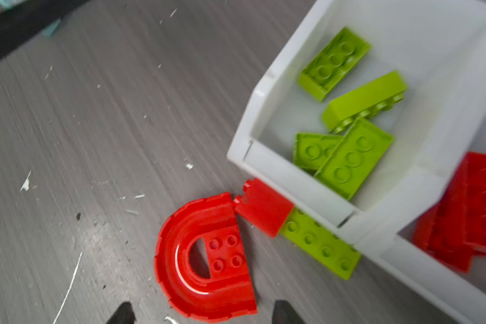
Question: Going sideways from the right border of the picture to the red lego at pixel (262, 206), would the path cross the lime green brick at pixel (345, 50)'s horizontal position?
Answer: yes

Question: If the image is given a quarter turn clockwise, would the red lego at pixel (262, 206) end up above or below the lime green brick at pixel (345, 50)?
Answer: above

